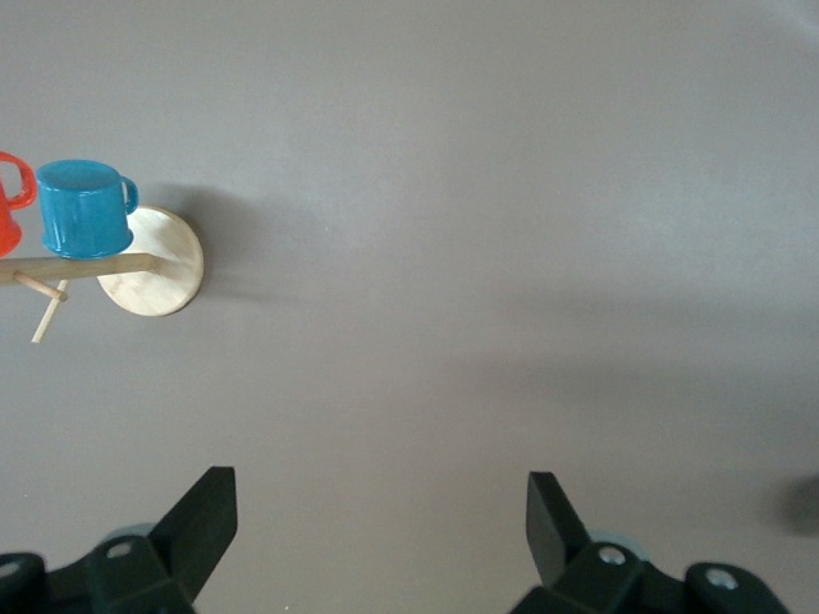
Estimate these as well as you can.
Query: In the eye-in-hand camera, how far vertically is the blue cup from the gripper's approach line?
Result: Estimate: 13.6 cm up.
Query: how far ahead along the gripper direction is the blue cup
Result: Approx. 28.0 cm.
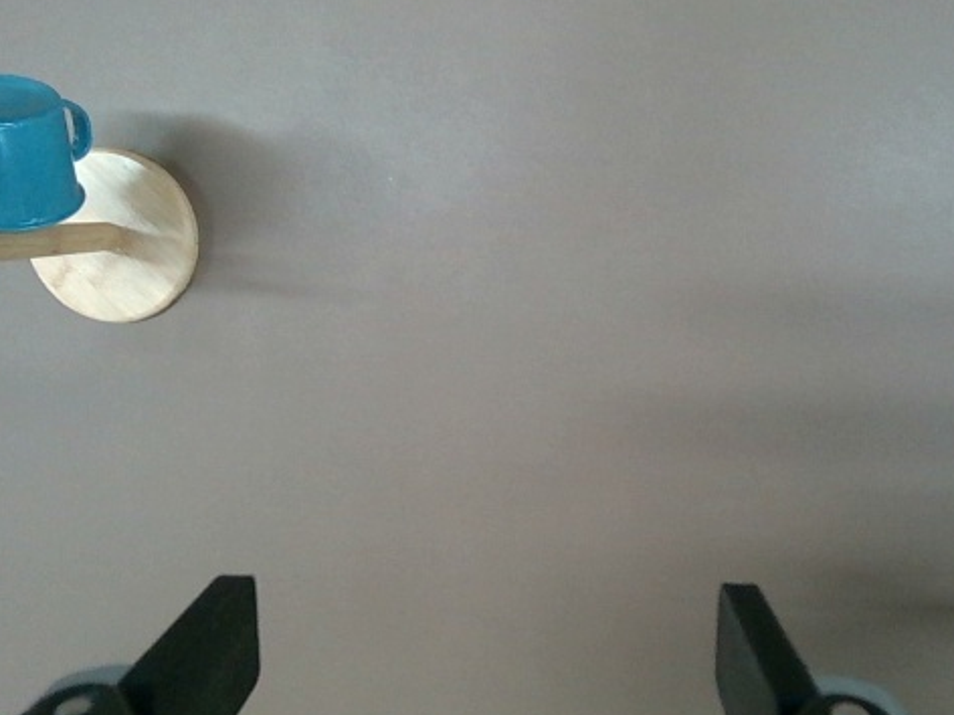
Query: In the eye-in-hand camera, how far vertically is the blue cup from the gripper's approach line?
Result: Estimate: 13.9 cm up.
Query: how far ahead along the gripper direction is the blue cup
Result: Approx. 28.2 cm.
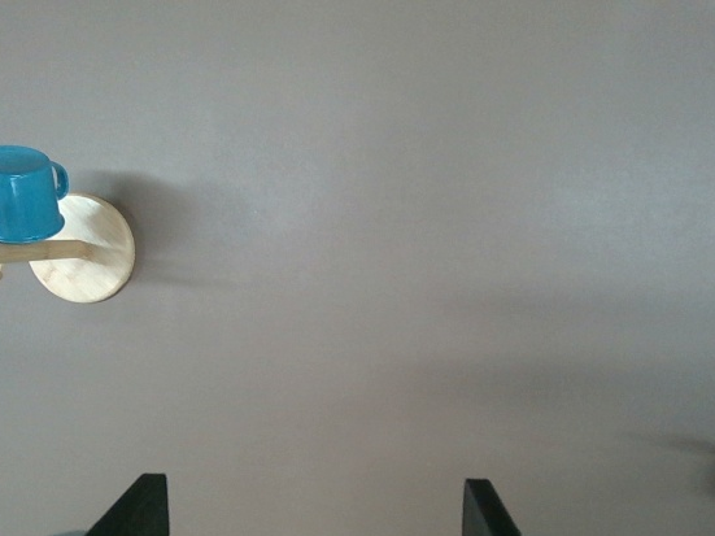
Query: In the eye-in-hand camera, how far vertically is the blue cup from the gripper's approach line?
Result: Estimate: 15.2 cm up.
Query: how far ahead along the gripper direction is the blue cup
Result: Approx. 29.5 cm.
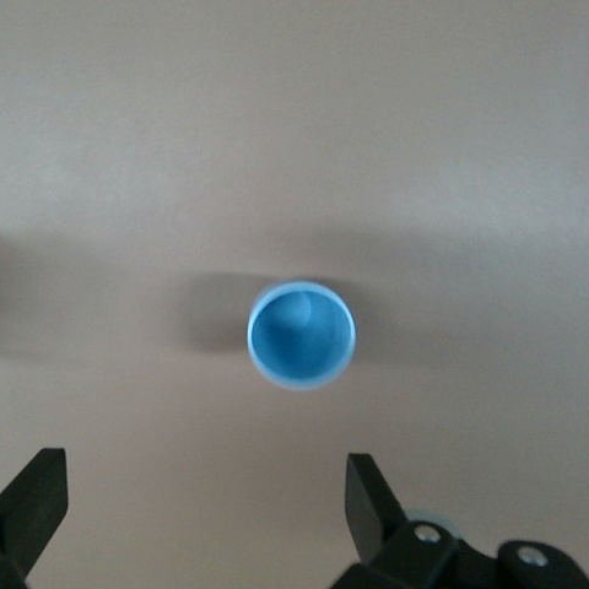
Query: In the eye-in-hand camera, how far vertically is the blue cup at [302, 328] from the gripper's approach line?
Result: Estimate: 1.1 cm up.
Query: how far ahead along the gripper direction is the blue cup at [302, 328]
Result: Approx. 28.3 cm.
